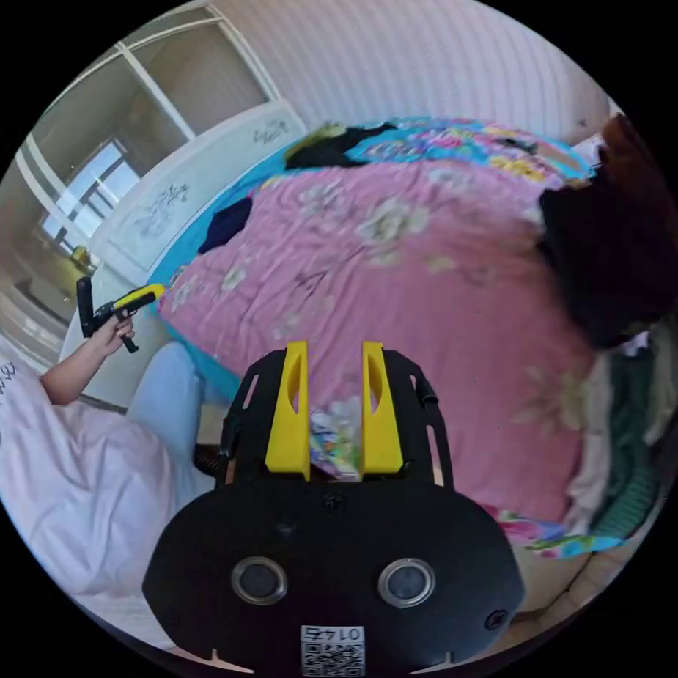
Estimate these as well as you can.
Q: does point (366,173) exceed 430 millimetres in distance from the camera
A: Yes
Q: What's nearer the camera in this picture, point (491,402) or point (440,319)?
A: Point (491,402)
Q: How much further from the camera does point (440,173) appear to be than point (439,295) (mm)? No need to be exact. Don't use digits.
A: One hundred forty-five millimetres
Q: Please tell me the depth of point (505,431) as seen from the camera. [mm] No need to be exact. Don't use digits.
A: Two hundred sixteen millimetres
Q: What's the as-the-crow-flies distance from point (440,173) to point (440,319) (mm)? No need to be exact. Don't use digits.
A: Five hundred thirty millimetres
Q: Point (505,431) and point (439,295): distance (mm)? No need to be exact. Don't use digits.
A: Two hundred thirty-nine millimetres
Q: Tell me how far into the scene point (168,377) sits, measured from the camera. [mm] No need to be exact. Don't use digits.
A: Four hundred seventy-five millimetres
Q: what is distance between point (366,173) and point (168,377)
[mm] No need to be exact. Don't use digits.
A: Nine hundred thirty-three millimetres
